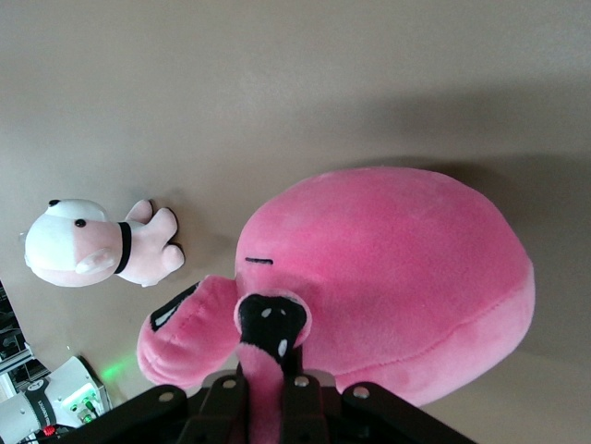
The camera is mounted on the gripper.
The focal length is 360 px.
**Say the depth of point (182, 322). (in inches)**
7.5 inches

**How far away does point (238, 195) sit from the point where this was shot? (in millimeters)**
425 millimeters

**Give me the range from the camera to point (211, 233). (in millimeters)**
481 millimeters

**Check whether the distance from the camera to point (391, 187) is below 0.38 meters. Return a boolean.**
true

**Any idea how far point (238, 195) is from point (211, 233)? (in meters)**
0.086 meters

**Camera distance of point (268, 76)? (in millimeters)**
345 millimeters

